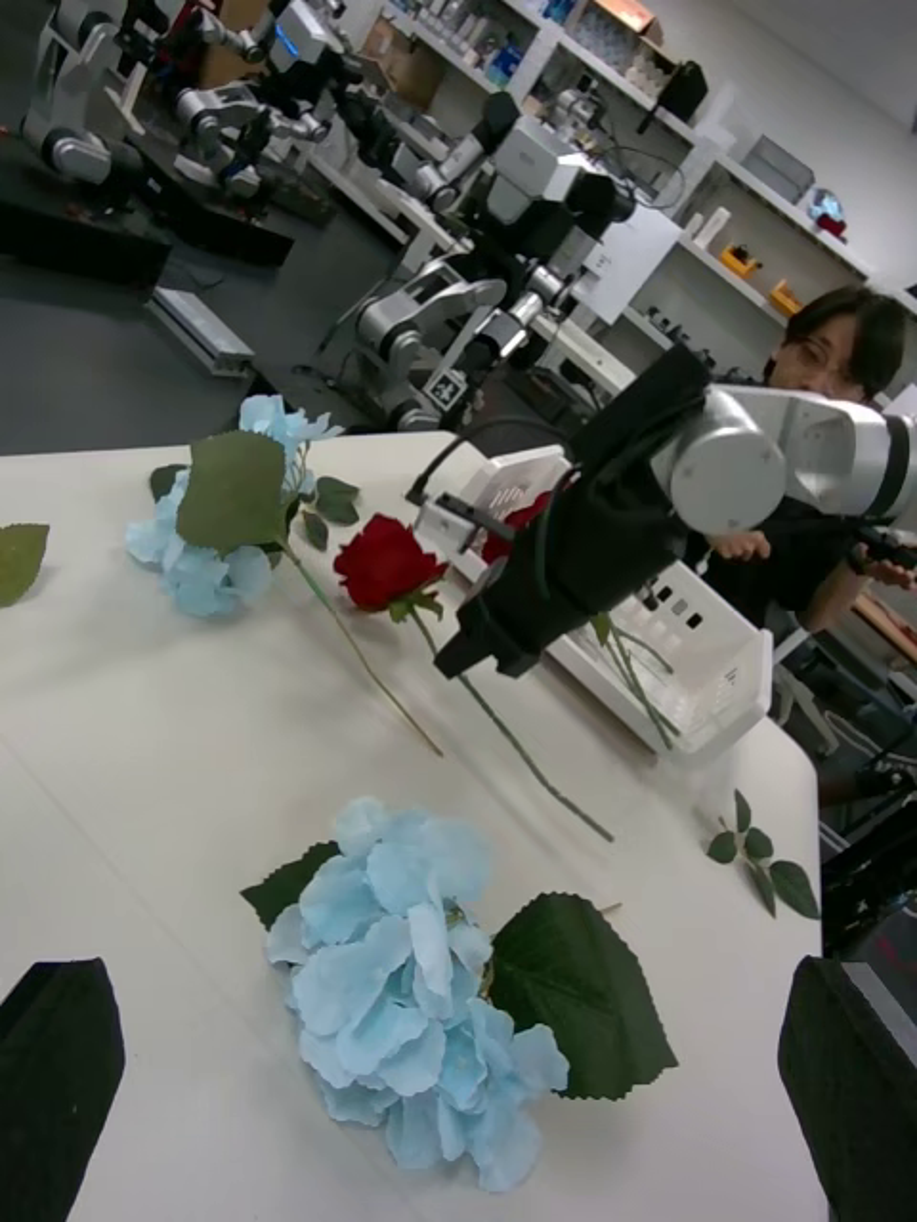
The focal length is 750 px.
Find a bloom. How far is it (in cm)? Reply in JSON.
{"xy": [386, 974], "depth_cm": 32.9}
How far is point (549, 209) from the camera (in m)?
2.110
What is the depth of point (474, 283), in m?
2.249
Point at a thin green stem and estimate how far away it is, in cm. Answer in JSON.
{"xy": [511, 736], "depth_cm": 63.7}
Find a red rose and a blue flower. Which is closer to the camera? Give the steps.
Red rose: pixel (383, 562), depth ≈ 56.0 cm
Blue flower: pixel (191, 579), depth ≈ 49.8 cm
Depths: 49.8 < 56.0
Answer: blue flower
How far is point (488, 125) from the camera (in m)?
2.148
